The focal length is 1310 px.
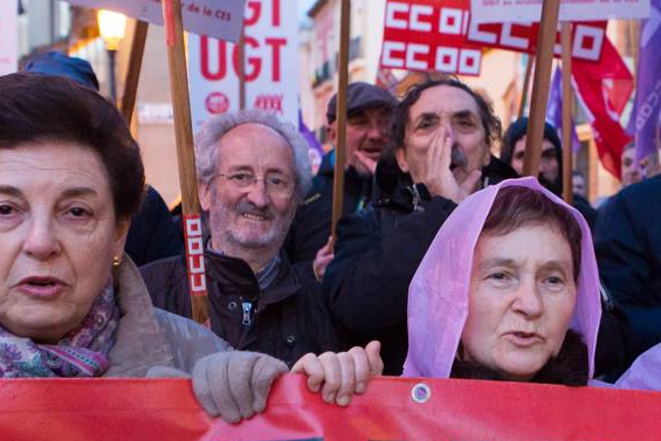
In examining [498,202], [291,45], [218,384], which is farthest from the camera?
[291,45]

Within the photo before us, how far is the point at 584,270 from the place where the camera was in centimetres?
280

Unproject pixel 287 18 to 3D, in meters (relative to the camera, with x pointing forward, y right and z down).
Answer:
(9.04, -0.28, -1.36)

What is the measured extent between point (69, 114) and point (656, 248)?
2139mm

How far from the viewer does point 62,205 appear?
2.35 m

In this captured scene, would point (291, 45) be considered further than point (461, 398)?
Yes

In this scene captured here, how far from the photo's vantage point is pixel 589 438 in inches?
91.8

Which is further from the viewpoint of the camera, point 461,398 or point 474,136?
point 474,136

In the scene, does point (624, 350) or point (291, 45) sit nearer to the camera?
point (624, 350)

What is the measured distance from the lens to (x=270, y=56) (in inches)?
359

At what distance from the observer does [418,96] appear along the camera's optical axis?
398 cm

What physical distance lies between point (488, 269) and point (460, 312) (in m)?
0.11

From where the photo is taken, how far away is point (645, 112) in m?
7.56

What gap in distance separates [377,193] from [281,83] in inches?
204

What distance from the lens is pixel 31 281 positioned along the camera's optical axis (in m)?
2.31

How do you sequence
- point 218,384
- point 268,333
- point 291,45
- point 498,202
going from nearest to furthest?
point 218,384 < point 498,202 < point 268,333 < point 291,45

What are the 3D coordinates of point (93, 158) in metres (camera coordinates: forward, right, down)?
(2.40, -0.42, -0.11)

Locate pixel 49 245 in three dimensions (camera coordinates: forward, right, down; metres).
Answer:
(2.29, -0.47, 0.04)

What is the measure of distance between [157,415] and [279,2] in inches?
278

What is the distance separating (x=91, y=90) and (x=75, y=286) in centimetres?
36

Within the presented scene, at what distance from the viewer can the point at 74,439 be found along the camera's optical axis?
2.22m

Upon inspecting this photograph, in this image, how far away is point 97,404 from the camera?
2225 mm

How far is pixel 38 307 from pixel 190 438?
349 mm
